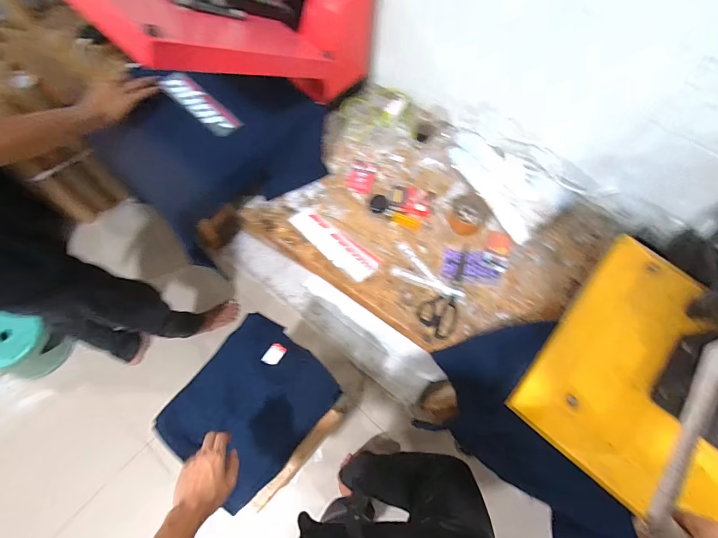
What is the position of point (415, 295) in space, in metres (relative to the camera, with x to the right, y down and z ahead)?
(0.120, 0.057, 0.764)

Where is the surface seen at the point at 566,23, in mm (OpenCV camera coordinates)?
(418, -495, 731)

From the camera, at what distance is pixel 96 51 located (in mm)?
930

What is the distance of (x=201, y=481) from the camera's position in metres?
0.57

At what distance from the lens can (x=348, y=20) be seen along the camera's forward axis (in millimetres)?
815

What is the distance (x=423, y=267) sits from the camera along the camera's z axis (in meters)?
0.80

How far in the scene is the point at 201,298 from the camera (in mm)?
1472

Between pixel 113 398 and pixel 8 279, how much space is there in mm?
719

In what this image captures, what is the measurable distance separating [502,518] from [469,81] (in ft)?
4.40

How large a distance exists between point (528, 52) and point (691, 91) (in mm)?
312

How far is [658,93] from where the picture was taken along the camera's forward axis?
0.66m

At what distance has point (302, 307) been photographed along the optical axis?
1.45m

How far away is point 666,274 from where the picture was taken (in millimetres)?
577

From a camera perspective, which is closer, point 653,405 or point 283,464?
point 653,405

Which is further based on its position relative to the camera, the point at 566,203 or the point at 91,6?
the point at 566,203

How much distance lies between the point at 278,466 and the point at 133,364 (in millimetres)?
853

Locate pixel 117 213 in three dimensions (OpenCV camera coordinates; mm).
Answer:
(-1021, -237, 1535)

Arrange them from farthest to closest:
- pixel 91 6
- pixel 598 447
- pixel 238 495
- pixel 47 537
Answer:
pixel 47 537 → pixel 238 495 → pixel 91 6 → pixel 598 447

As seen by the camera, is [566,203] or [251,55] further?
[566,203]

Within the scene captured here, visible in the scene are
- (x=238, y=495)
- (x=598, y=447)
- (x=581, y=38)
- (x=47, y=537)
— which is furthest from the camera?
(x=47, y=537)

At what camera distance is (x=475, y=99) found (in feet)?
2.95

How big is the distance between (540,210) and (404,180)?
31.4 centimetres

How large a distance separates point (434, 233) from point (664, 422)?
51.6 centimetres
